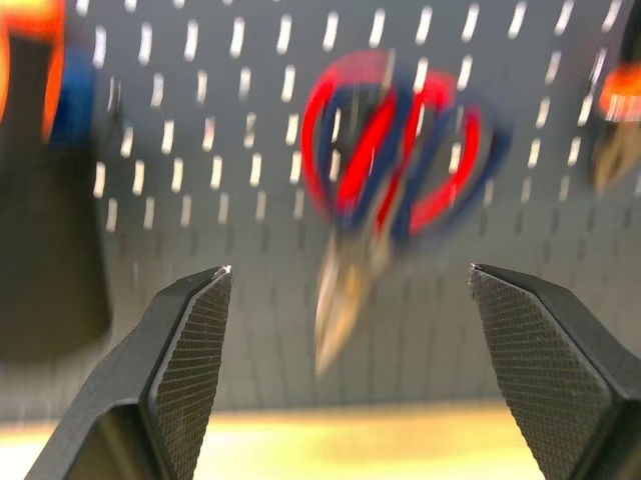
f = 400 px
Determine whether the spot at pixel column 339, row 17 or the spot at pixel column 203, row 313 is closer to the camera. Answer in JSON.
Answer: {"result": "spot at pixel column 203, row 313"}
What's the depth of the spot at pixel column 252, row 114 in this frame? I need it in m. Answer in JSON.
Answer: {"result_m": 0.200}
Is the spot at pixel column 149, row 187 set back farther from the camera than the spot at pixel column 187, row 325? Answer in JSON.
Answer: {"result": true}
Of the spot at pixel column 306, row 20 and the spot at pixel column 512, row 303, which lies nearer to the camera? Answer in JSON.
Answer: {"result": "spot at pixel column 512, row 303"}
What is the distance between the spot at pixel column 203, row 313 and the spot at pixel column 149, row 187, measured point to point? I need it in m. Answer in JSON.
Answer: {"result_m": 0.154}
